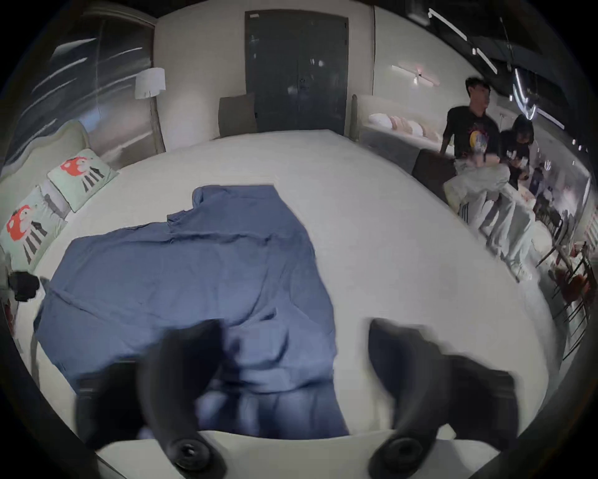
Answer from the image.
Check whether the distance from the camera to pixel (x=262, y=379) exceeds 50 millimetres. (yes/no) Yes.
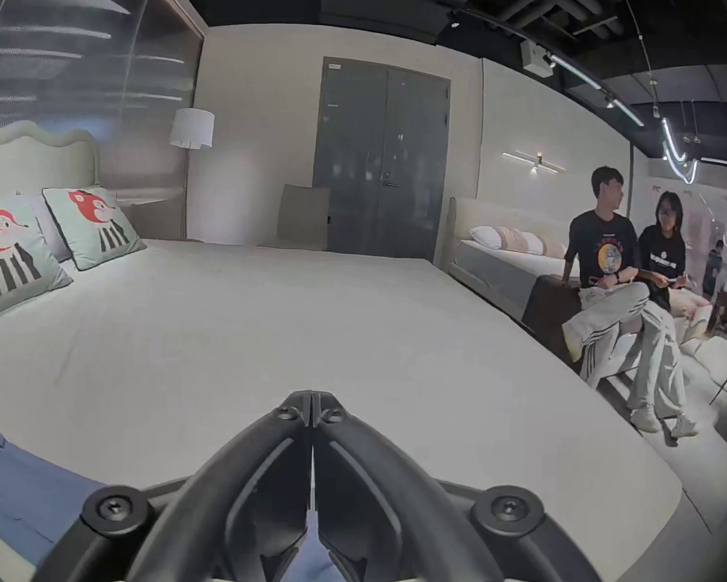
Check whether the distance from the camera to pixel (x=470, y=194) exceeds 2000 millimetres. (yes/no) Yes.
